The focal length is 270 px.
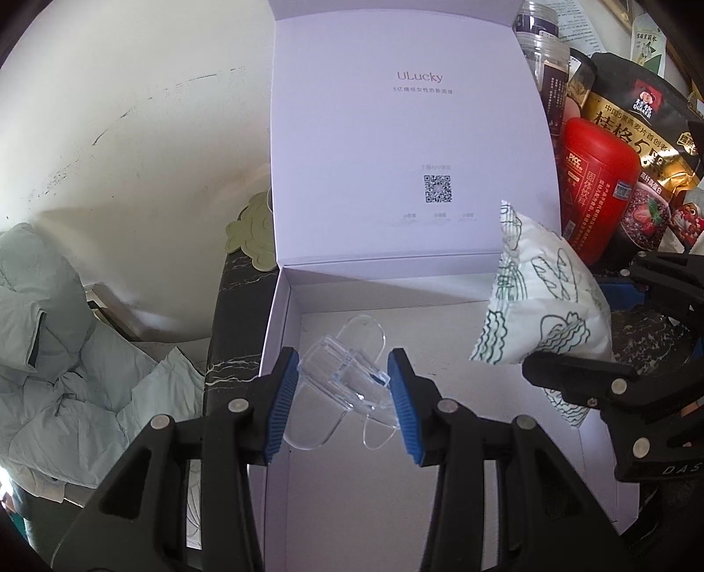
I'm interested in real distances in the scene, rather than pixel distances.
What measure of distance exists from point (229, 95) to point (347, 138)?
0.222 metres

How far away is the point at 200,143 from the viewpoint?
11.69 inches

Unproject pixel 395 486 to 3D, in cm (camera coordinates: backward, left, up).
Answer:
(-12.8, -3.1, -12.5)

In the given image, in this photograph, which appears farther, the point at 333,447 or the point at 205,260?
the point at 205,260

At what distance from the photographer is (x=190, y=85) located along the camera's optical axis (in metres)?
0.233

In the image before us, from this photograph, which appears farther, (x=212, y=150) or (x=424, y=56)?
(x=212, y=150)

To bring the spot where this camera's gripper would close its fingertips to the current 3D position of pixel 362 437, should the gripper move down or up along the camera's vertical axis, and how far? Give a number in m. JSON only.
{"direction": "down", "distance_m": 0.064}

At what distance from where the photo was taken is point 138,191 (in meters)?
0.321

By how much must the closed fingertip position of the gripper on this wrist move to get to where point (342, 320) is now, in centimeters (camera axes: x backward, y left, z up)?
(-8.2, 0.1, 0.4)

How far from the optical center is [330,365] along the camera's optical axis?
110 millimetres

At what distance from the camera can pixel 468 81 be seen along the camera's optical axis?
0.148 m

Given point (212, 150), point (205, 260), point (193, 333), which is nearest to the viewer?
point (212, 150)

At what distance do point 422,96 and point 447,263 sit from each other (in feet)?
0.405

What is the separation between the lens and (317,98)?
0.160 m

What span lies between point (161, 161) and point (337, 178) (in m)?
0.309

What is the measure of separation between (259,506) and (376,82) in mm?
269

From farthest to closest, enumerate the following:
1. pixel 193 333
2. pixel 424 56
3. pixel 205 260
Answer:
pixel 193 333
pixel 205 260
pixel 424 56

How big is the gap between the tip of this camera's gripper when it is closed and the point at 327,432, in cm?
6.9

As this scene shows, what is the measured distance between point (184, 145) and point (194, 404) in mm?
435

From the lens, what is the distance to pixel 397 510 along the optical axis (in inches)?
4.60

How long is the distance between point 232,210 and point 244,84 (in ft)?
0.641

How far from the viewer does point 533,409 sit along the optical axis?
14.4 cm

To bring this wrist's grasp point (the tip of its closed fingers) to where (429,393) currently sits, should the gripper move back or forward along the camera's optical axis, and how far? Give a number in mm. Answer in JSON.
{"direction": "back", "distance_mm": 47}

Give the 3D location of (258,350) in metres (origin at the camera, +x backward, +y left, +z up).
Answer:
(-0.207, 0.069, -0.055)

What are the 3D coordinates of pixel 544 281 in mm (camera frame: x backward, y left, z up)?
(-81, -75, 0)

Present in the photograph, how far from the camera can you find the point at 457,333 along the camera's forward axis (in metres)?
0.195

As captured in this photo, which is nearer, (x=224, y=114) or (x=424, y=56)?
(x=424, y=56)
